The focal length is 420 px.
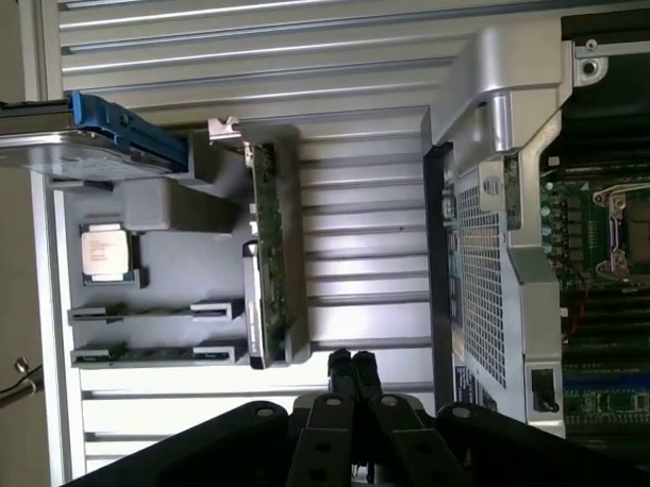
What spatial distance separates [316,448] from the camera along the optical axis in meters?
0.086

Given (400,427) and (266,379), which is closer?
(400,427)

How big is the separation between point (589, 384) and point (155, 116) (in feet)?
1.413

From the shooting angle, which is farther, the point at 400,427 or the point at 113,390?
the point at 113,390

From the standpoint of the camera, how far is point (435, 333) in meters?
0.341

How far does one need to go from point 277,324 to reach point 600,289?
0.839 feet

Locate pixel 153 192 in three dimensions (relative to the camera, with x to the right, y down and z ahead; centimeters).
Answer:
(-9.2, -2.7, 22.5)

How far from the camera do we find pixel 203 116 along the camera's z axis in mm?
372

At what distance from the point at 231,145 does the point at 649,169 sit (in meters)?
0.318

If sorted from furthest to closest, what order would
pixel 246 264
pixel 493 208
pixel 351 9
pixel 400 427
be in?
pixel 351 9
pixel 246 264
pixel 493 208
pixel 400 427

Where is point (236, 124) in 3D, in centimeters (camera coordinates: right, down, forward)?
(-5.1, -6.9, 24.4)

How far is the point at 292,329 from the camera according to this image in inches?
13.23

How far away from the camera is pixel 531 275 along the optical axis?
0.192m

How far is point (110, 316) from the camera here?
0.351 m

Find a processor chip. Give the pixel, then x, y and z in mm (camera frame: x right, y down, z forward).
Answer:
(107,252), at (-187, 8, 356)

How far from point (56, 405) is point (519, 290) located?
1.346 ft

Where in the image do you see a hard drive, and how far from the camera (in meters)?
(46, 151), 0.238 meters

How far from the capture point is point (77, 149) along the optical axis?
0.778 feet

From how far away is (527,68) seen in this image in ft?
0.625
